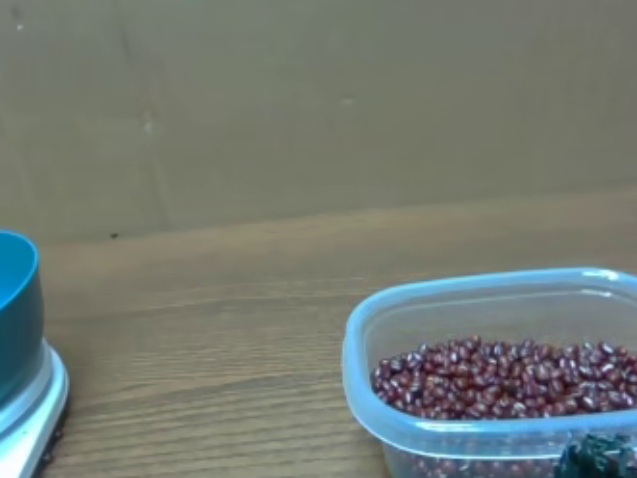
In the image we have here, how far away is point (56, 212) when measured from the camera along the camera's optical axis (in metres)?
0.629

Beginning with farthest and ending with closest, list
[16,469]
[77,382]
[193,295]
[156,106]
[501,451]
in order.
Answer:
[156,106] → [193,295] → [77,382] → [16,469] → [501,451]

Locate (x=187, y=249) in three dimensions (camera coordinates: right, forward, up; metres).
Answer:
(-0.127, 0.593, -0.010)

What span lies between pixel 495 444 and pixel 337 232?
1.166ft

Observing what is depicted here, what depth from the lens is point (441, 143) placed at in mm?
604

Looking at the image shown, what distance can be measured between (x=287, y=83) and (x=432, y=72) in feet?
0.426

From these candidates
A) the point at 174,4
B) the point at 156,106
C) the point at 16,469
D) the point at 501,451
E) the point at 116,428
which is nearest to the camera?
the point at 501,451

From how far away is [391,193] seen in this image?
624 millimetres

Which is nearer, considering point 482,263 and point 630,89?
point 482,263

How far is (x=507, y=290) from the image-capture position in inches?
13.60

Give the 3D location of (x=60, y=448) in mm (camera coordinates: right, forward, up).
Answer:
(-156, 361, -126)

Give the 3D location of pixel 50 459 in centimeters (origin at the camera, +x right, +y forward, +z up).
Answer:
(-15.8, 35.3, -13.1)

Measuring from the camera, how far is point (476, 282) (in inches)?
13.63

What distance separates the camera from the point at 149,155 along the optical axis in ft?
1.982

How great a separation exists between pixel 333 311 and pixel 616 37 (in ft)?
1.138

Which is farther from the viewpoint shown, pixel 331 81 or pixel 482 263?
pixel 331 81

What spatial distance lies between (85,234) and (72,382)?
25.6 cm

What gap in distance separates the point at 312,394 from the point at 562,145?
1.200ft

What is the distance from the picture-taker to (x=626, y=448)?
9.60 inches

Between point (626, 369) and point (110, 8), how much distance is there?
19.19 inches

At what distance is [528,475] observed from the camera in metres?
0.262

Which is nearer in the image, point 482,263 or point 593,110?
point 482,263

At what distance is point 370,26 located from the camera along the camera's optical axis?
1.832ft
